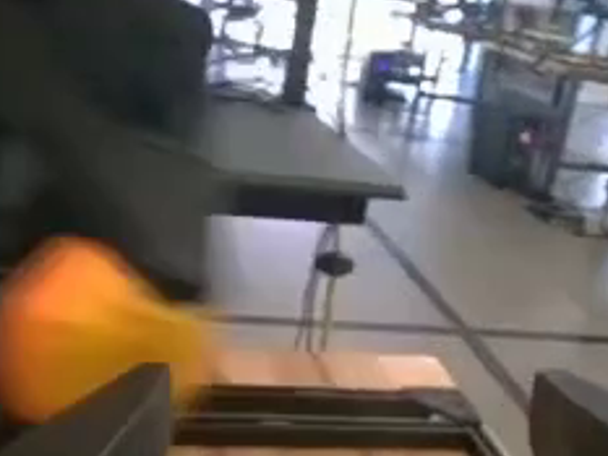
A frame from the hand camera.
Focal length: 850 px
Report the depth value at the point at (288,264). (Unit: metres) Answer: about 3.6 metres
Taking the point at (90,225) as the closer one, how much farther is the point at (403,267), in metres? Answer: about 3.7 metres
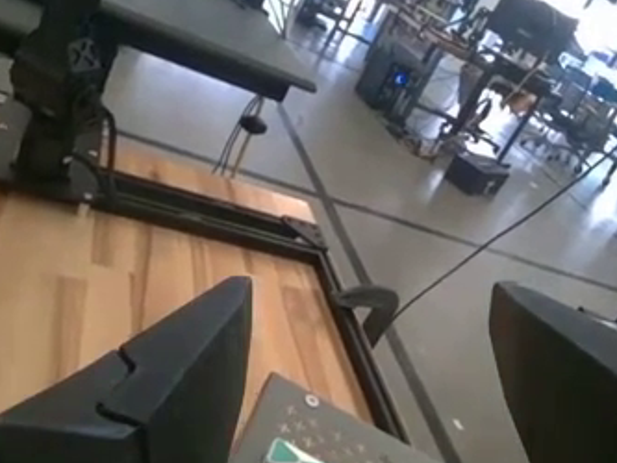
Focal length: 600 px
Report the depth value at the point at (282,439). (Unit: metres) Answer: about 0.3 metres
Taking the point at (388,304) as the closer one, how much farther is the point at (428,321), in metres? Answer: about 1.9 metres
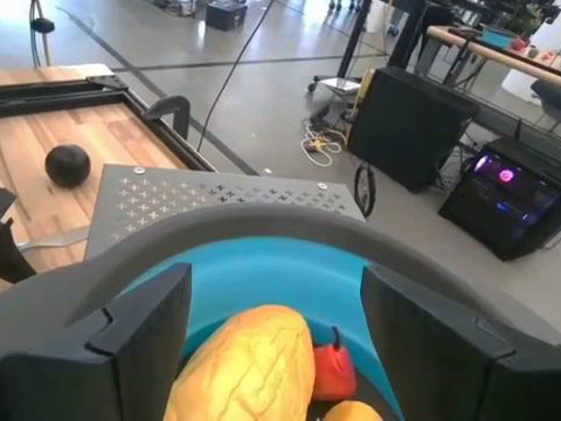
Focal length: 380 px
Report the depth value at the point at (255,318). (Unit: metres) Answer: about 0.2 metres
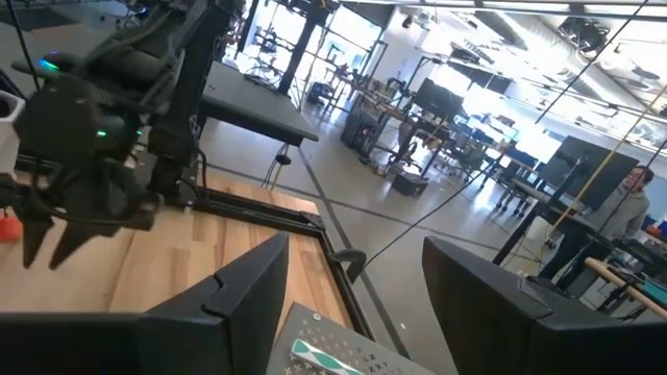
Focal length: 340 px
Report the depth value at the point at (359,92). (Unit: metres) Answer: about 5.4 metres
